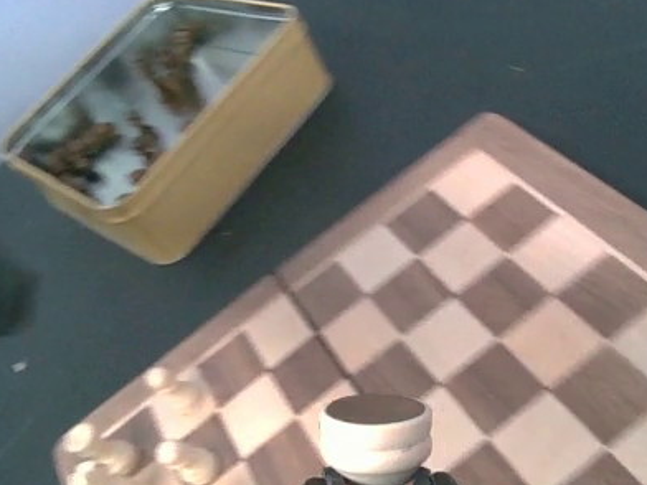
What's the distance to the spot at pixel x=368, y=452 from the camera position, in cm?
8.4
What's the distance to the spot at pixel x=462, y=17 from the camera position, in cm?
44.3
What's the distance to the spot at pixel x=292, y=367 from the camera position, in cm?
29.4
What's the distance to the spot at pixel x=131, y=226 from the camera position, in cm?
38.8
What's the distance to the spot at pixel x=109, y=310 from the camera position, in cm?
41.2
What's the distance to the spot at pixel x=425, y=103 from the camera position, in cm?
40.5
